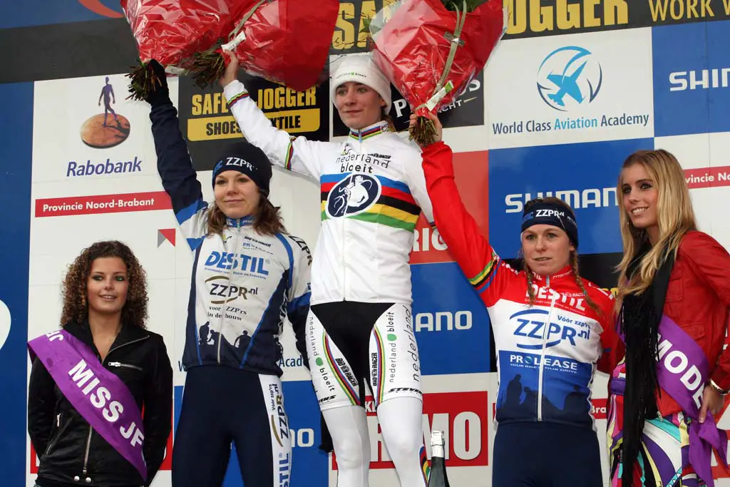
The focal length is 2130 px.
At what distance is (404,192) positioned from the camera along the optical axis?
279 inches

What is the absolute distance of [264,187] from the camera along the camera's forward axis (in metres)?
7.48

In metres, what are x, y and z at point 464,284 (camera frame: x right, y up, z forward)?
(0.39, -0.16, 8.33)

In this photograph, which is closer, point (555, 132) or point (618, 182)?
point (618, 182)

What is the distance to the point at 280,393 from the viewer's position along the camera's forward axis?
709 cm

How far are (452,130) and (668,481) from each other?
3070 mm

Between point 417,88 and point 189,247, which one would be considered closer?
point 417,88

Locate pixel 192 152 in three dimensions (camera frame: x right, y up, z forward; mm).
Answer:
(-736, 385, 9047)

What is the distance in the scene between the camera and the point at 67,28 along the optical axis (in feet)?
30.9

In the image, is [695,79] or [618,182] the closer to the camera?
[618,182]

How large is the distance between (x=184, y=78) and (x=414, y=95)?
2421 mm

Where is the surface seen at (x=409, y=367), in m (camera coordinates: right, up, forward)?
(0.14, -0.38, 6.59)

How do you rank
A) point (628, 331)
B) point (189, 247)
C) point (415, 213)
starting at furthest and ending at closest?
point (189, 247), point (415, 213), point (628, 331)

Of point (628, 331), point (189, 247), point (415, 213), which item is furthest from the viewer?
point (189, 247)

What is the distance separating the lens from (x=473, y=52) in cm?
721

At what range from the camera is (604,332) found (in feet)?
21.5

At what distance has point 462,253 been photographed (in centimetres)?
658

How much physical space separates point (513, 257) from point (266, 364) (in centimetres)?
154

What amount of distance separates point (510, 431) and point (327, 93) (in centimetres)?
280

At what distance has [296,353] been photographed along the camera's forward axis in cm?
859

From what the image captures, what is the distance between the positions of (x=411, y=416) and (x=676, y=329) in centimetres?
96

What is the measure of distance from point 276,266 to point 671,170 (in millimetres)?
1596

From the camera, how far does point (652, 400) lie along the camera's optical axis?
5801 millimetres
